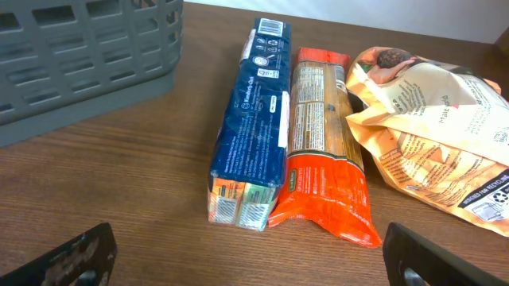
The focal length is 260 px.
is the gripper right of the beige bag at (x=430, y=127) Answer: no
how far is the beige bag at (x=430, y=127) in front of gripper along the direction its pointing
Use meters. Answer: Roughly 0.129m.
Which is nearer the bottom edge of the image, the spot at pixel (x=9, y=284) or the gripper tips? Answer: The spot at pixel (x=9, y=284).
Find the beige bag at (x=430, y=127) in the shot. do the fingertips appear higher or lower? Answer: Lower.
